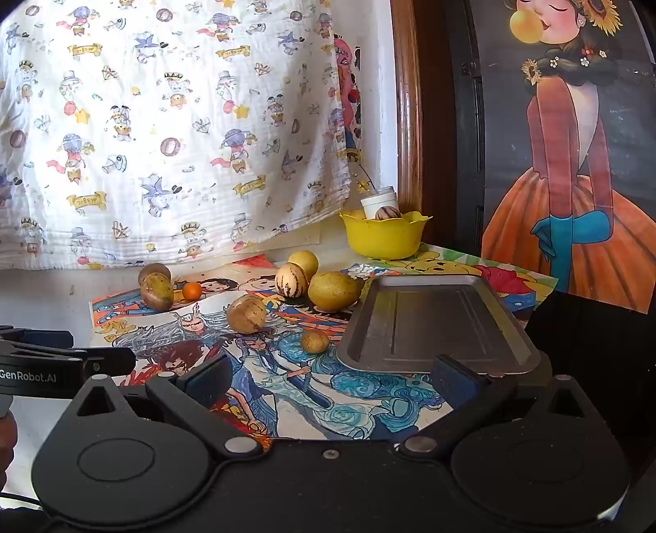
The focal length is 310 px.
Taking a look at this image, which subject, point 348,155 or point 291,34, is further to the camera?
point 348,155

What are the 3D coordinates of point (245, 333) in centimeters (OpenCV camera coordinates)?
(-10.2, 6.0, 35.2)

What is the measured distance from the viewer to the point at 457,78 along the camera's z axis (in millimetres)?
776

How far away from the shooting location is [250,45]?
471 mm

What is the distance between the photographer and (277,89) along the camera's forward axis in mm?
521

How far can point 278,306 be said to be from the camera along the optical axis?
0.44m

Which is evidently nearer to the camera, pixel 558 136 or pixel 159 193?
pixel 159 193

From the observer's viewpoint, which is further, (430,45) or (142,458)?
(430,45)

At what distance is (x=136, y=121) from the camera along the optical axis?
0.39 metres

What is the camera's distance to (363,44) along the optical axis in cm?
68.5

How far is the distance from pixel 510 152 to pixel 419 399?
2.749 feet

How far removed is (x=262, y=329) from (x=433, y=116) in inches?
29.69

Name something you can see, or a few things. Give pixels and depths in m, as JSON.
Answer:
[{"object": "grey metal tray", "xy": [435, 324], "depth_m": 0.370}, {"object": "painted poster board", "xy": [574, 185], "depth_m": 0.620}, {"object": "yellow bowl", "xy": [383, 236], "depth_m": 0.639}]

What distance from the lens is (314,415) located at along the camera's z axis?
224 mm

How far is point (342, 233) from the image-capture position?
2.640 ft

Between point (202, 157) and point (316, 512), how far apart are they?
552 millimetres

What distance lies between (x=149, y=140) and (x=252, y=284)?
32.1 centimetres

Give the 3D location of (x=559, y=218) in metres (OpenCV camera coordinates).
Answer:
(0.647, -0.183, 0.680)
